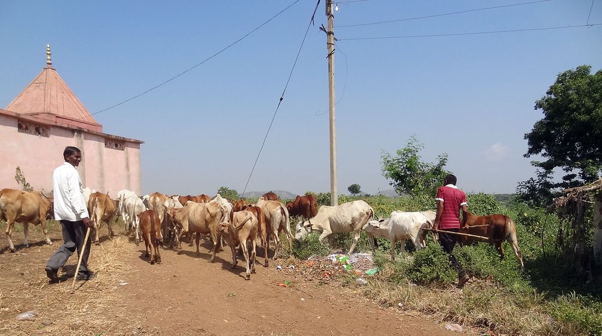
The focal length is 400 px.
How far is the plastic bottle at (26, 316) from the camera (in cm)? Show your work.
Opposite edges: (16, 317), (35, 314)
Real size ~ 24.5 cm
Apparent size = sqrt((35 - 16)**2 + (317 - 314)**2) = 19 px
Distance = focal length * real size / apparent size = 400 * 24.5 / 19 = 515.8 cm
